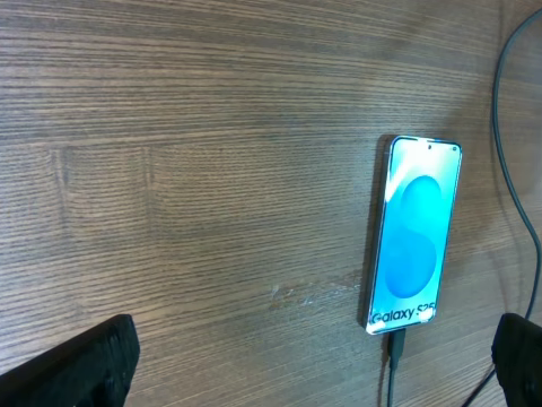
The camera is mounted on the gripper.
What lateral offset separates the phone at (413,249) from the gripper's fingertips (centimetres)? Answer in JSON. Use signs: + is right.
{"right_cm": 7.1}
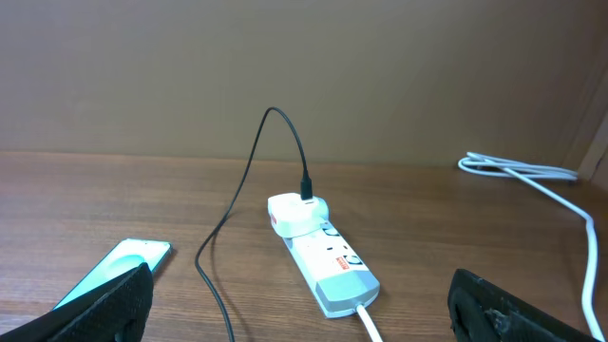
What lateral offset separates the strip at (332,265) from the gripper's fingertips (centimetres)? Answer in JSON. Count right as positive.
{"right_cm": 3.2}
